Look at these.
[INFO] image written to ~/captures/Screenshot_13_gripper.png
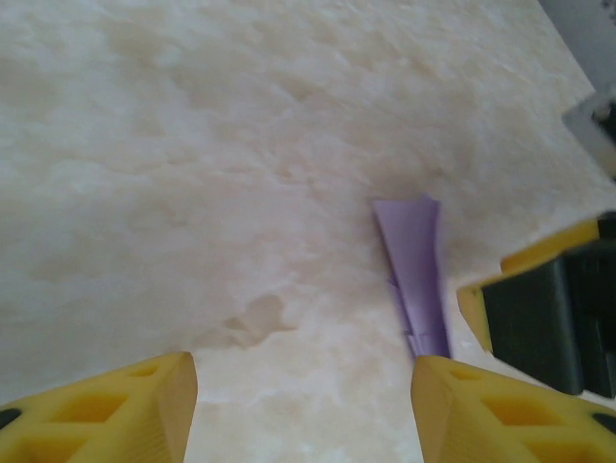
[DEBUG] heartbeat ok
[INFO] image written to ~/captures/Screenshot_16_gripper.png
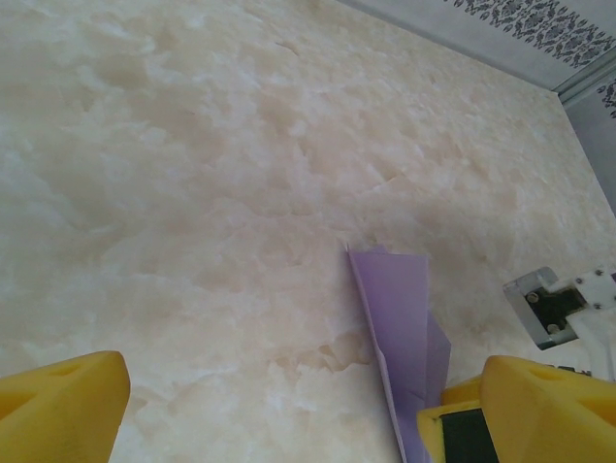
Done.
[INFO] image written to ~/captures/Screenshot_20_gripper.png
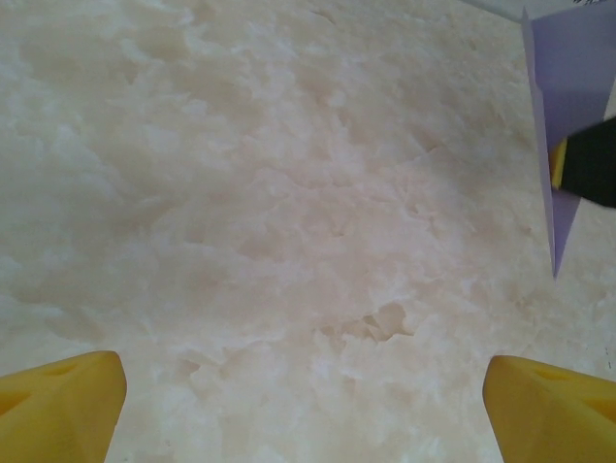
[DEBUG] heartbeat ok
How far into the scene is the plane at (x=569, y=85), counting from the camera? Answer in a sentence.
The camera is 0.268 m from the plane at (x=569, y=85).
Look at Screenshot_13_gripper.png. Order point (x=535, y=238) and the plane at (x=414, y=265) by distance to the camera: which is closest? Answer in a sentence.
Pretty sure it's the plane at (x=414, y=265).
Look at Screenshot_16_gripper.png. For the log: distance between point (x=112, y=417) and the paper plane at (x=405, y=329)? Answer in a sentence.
My estimate is 0.241 m.
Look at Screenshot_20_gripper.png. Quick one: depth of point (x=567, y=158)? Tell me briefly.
Close to 0.256 m.
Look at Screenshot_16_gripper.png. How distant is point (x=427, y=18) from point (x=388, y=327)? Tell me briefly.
Roughly 0.501 m in a straight line.
